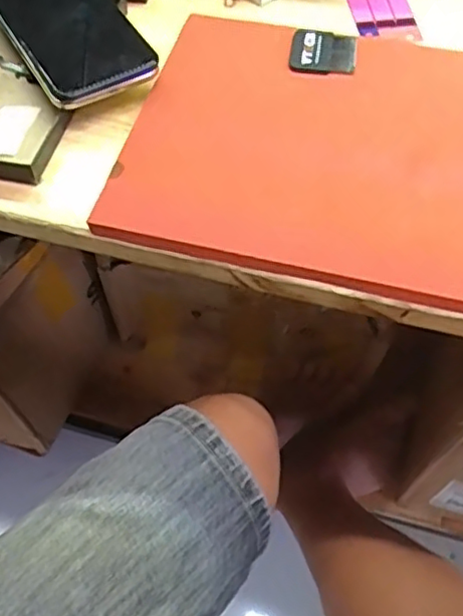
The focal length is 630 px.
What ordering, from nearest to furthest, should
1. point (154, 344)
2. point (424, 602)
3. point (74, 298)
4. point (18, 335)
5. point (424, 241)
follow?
point (424, 241), point (424, 602), point (18, 335), point (74, 298), point (154, 344)

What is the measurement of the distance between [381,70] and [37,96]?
21.5 centimetres

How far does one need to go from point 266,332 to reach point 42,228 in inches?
20.27

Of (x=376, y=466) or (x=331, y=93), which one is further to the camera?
(x=376, y=466)

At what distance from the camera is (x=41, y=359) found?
76.7cm

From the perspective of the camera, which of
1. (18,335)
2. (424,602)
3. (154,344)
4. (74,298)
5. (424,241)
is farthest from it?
(154,344)

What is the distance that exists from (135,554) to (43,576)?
5.1cm

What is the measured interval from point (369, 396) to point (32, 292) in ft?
1.471

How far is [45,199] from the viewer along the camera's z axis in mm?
360

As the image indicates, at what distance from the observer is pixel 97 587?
0.346 m

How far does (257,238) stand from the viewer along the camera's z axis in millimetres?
339

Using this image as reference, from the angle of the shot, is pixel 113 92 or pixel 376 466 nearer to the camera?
pixel 113 92

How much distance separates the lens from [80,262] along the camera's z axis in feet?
2.492

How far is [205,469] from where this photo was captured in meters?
0.374

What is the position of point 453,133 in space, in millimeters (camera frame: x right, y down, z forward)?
(127, -100, 368)

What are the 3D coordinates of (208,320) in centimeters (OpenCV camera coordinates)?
(-3.1, 1.7, 85.1)

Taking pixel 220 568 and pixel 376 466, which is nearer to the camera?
pixel 220 568

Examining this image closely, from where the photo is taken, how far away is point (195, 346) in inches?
35.49

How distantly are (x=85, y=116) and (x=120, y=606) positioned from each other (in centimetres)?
28.2

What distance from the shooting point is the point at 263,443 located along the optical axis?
0.399 m

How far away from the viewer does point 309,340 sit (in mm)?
810

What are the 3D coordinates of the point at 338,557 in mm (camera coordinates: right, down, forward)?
(96, 223, 572)

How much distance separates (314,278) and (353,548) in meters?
0.337
